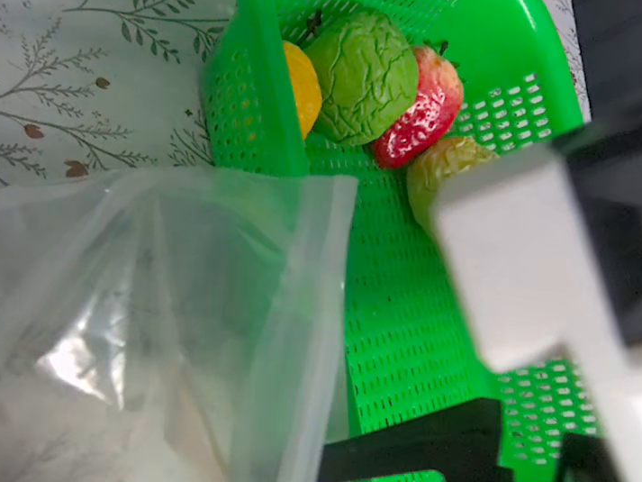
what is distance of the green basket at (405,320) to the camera Somewhere near 40.2 centimeters.
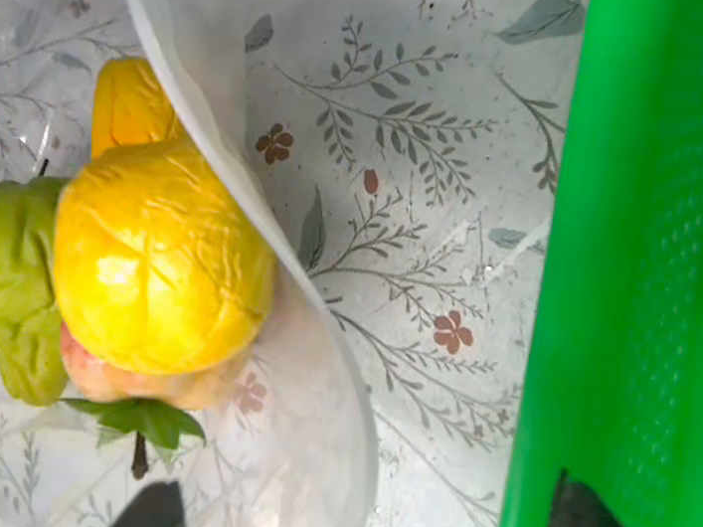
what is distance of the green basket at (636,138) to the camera Somewhere near 13.9 centimeters.
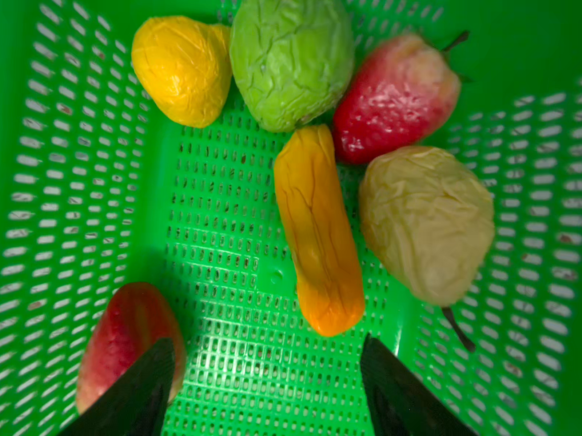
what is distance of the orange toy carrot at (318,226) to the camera Somewhere near 14.1 centimeters.
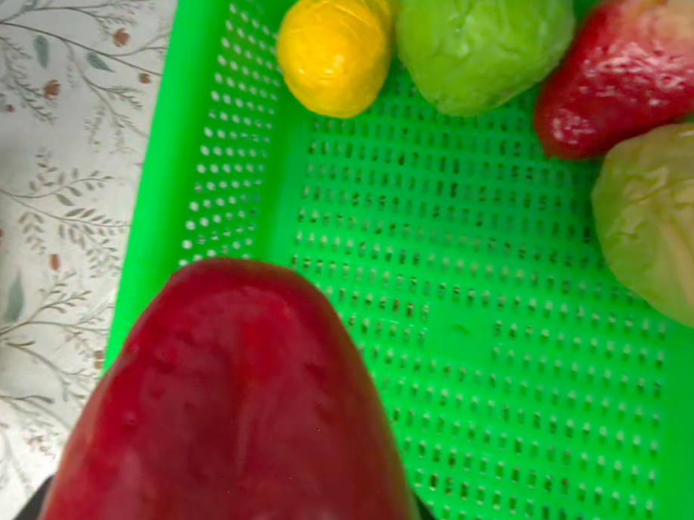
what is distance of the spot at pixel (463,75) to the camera Somewhere near 22.2 centimeters.
